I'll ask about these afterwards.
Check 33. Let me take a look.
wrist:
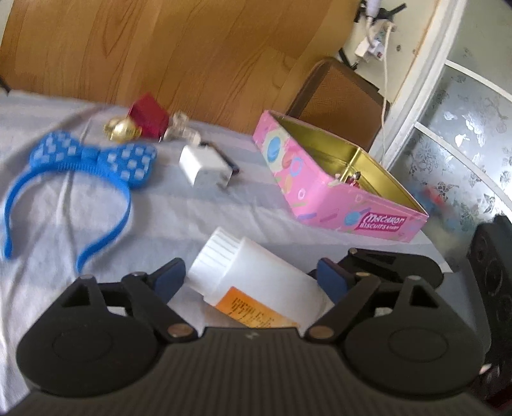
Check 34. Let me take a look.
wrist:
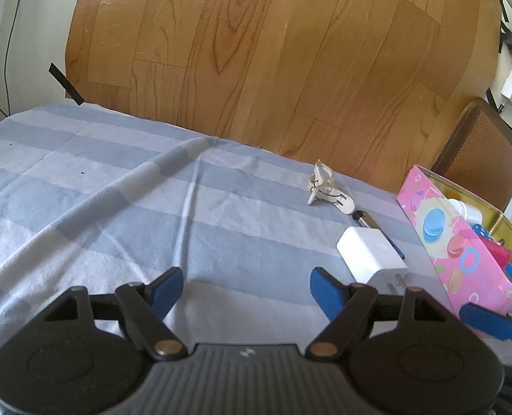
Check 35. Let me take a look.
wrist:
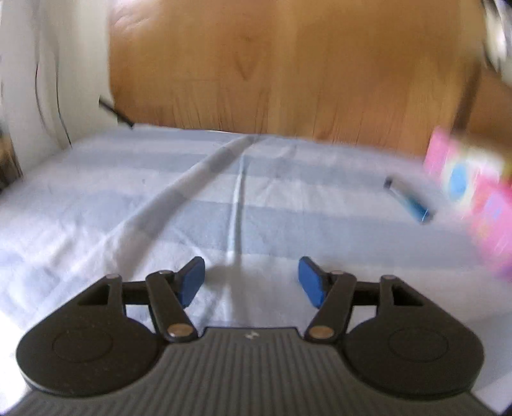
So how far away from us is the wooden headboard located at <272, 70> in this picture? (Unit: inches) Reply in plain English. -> Roughly 13.4 inches from the viewpoint.
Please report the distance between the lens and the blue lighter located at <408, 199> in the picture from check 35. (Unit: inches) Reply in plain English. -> That's 9.9 inches.
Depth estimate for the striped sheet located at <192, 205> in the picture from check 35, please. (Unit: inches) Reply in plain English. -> Approximately 9.2 inches.
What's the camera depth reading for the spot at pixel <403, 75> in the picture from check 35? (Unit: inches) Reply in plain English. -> The camera is 12.3 inches from the spot at pixel <403, 75> in the picture from check 35.
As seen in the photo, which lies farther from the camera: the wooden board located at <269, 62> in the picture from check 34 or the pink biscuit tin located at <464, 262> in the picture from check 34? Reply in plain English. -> Farther: the wooden board
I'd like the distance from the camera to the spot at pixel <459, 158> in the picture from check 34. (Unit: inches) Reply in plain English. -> Its depth is about 16.2 inches.
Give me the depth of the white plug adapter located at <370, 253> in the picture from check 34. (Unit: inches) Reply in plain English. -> The camera is 7.8 inches from the white plug adapter located at <370, 253> in the picture from check 34.
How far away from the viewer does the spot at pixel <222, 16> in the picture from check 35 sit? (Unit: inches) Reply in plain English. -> 11.4 inches or so.
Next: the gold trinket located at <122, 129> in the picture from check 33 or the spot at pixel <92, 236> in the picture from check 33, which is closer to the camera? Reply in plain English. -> It looks like the spot at pixel <92, 236> in the picture from check 33 is nearer.
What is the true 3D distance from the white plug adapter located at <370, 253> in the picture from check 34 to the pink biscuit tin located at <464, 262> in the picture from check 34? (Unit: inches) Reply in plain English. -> Just about 5.5 inches.
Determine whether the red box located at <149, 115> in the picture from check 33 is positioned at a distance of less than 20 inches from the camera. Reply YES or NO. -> YES
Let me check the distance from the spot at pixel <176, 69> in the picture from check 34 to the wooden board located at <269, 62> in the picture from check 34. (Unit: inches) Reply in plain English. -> It comes to 5.5 inches.
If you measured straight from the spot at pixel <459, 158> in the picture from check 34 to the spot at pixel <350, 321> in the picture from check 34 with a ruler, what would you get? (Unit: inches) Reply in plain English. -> 20.9 inches or so.
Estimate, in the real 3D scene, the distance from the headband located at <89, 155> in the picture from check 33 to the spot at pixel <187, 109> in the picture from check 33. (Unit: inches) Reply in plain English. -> Approximately 12.3 inches.
